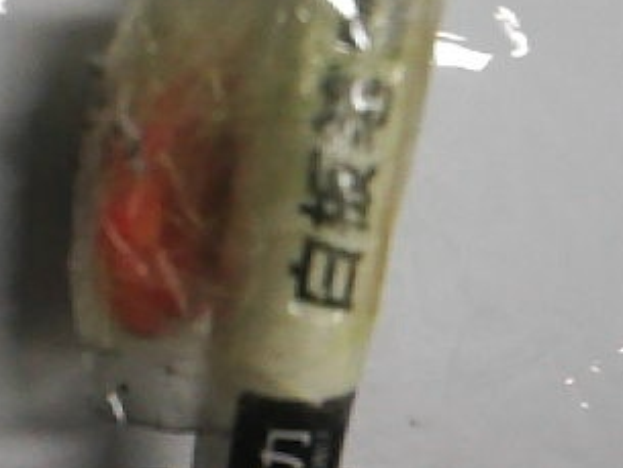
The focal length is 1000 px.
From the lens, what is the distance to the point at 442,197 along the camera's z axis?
12.7cm

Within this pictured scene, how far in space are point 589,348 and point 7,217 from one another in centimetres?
8.8

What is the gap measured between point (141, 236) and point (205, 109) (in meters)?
0.013

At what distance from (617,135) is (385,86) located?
2.34 inches

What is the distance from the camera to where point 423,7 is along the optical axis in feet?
0.292

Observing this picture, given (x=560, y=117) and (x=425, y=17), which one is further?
(x=560, y=117)

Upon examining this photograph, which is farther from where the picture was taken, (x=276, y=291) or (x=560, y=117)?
(x=560, y=117)

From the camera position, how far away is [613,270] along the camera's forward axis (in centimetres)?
14.5

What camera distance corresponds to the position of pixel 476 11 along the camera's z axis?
0.119 m

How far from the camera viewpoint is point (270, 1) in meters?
0.088

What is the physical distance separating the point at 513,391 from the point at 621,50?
0.160ft

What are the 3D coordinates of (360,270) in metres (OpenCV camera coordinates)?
(0.004, 0.003, 0.091)

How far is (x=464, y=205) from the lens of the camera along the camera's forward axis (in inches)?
5.07

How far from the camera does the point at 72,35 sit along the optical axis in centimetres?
9.8

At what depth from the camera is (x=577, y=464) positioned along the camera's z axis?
0.517 ft

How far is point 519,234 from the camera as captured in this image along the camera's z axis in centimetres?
13.5

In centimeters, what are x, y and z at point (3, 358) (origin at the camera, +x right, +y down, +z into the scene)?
(-3.3, 1.3, 10.6)

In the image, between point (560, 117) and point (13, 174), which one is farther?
point (560, 117)

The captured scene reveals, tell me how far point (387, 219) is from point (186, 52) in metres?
0.024

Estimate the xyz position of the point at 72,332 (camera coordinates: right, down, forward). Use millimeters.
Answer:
(-26, 11, 109)
